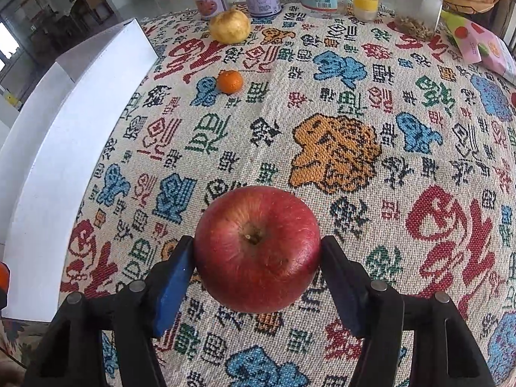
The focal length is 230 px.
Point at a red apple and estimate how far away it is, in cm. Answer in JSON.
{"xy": [257, 260], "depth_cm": 8.6}
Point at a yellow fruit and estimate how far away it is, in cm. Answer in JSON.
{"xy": [230, 26], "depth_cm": 28.8}
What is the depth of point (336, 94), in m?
0.240
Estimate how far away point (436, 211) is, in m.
0.165
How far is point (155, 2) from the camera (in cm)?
213.8
